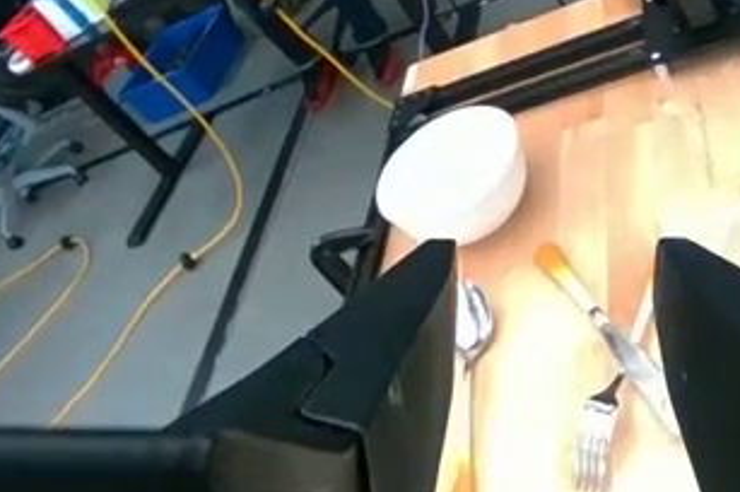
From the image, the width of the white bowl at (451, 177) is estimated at 5.6 in.
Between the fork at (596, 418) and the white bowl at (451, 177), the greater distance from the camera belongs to the white bowl.
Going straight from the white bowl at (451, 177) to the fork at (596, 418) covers 11.6 in.
